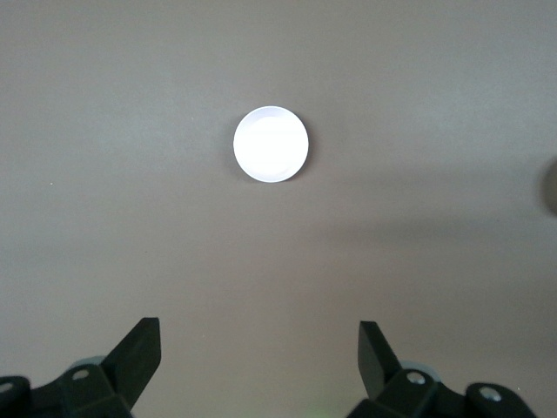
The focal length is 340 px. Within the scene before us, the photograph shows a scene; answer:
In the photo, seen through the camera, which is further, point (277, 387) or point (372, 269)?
point (277, 387)

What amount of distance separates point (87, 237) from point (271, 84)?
430mm

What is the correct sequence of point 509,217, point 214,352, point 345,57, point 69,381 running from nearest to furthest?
point 69,381 → point 345,57 → point 509,217 → point 214,352

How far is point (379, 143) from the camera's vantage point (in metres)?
0.57

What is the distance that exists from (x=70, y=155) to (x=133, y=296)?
0.910 feet

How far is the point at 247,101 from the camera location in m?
0.56

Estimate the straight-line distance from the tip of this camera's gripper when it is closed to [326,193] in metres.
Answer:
0.44

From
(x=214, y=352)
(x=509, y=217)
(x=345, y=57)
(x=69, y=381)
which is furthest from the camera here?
(x=214, y=352)

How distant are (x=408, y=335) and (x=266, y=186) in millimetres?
382

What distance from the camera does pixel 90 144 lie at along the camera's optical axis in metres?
0.58

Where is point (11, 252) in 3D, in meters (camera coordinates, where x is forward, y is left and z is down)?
(0.623, 0.502, 0.075)

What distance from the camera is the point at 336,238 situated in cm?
59.9

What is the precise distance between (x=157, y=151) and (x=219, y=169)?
0.364 feet

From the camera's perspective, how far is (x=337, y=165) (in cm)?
57.8

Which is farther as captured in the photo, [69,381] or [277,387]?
[277,387]

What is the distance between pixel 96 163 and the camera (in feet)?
1.93

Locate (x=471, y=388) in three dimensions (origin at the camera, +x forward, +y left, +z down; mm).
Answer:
(102, -58, 54)

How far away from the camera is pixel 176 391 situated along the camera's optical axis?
663mm

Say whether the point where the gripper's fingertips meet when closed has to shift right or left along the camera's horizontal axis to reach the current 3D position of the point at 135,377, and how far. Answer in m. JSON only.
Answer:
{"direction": "left", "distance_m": 0.045}

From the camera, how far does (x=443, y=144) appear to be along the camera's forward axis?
56.6 cm

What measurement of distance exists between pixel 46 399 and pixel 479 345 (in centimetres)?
70.8

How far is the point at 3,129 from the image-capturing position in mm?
583

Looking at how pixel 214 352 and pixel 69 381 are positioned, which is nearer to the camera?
pixel 69 381

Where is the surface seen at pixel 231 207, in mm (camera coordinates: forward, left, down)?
(596, 87, -9)

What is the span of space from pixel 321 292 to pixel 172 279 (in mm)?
275

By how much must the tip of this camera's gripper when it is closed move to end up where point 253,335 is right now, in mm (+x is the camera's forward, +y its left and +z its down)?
(472, 42, 170)

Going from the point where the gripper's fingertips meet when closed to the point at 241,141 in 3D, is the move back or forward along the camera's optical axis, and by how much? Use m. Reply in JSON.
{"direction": "forward", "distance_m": 0.386}
